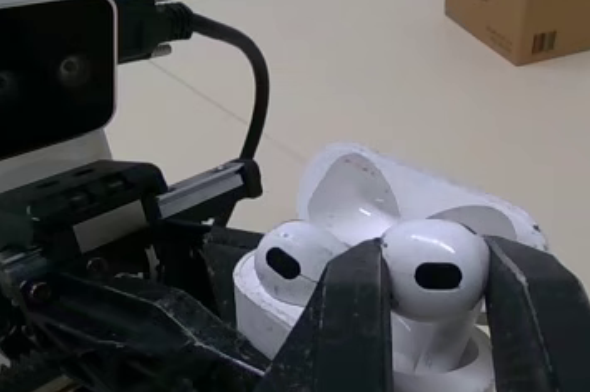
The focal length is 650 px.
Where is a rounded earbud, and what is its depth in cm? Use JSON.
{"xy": [291, 258], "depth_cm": 12.5}
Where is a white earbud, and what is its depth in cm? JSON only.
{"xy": [436, 258], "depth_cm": 9.2}
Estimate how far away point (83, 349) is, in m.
0.139
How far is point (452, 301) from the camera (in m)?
0.093
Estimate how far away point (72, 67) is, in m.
0.160
